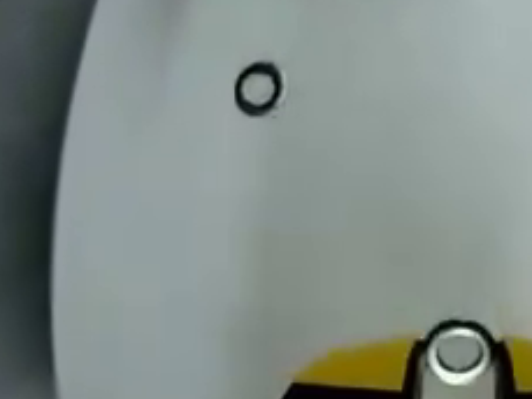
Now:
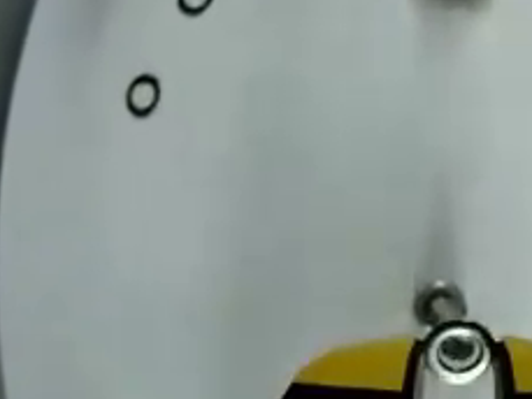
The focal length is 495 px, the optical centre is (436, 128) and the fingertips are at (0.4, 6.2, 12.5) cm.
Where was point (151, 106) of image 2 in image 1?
[270, 100]
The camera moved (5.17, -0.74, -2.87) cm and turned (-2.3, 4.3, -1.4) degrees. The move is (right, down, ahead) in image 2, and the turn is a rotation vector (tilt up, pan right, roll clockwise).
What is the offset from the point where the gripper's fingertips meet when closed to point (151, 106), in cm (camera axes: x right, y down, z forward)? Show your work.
In image 1: (270, 100)
Lens distortion: too large to triangulate
Depth ≈ 18.6 cm
Right of the camera ≈ -12.1 cm
Down from the camera ≈ -0.9 cm
Offset = (right, down, depth) - fingertips = (-12.1, -0.9, 18.6) - (0.4, 6.2, 12.5) = (-12.5, -7.1, 6.1) cm
Between the fingers? no
